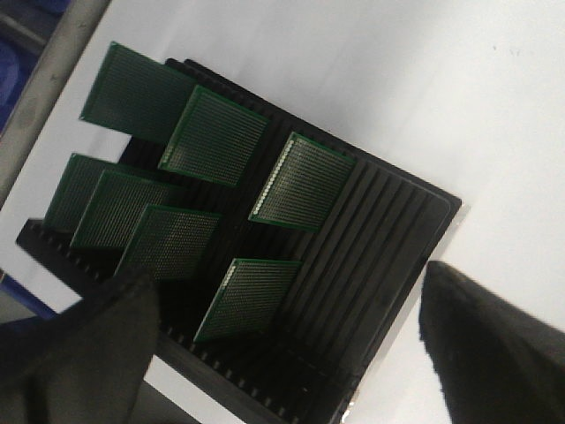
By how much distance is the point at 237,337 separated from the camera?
30.0cm

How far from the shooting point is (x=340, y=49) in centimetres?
35.8

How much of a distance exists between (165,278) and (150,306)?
0.772 ft

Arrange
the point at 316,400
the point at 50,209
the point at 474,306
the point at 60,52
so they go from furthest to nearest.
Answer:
the point at 60,52, the point at 50,209, the point at 316,400, the point at 474,306

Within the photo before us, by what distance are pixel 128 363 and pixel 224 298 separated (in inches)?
7.06

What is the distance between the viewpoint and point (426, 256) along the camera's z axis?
307 millimetres

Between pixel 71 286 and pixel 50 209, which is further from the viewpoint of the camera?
pixel 50 209

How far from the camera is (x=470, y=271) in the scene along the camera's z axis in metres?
0.313

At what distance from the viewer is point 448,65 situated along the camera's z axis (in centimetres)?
33.2

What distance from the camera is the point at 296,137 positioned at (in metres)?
0.258

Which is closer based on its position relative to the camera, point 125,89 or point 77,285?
point 77,285

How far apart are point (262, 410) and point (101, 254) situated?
0.159m

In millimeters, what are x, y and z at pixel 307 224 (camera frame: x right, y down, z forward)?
(17, 23, 307)

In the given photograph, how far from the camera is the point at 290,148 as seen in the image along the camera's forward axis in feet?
0.851

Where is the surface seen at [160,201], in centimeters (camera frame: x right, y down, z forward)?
(-9.7, 0.8, 34.2)

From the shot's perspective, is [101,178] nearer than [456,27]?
Yes

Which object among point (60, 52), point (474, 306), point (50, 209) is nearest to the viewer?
point (474, 306)

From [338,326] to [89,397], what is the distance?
25.0 cm

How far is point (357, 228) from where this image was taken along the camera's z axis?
1.018 feet

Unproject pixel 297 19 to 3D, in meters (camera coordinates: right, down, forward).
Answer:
(0.012, -0.147, 0.371)

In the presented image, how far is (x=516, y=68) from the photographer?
0.318 m
